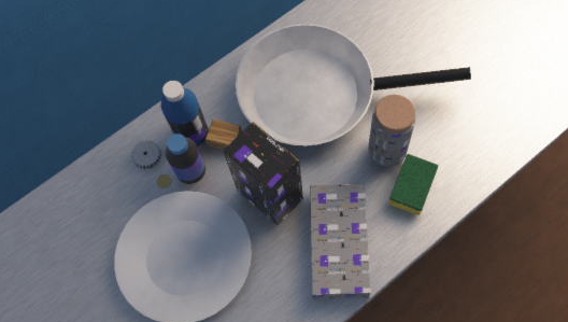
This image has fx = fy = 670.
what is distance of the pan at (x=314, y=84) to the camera 1.208m
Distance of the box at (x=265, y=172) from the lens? 0.967m
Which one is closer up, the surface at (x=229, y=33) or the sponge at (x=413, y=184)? the sponge at (x=413, y=184)
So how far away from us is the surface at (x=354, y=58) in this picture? 1.198m
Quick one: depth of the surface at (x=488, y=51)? 1.219m
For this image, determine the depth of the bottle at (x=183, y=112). 1.072m
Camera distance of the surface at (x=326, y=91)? 1.202m
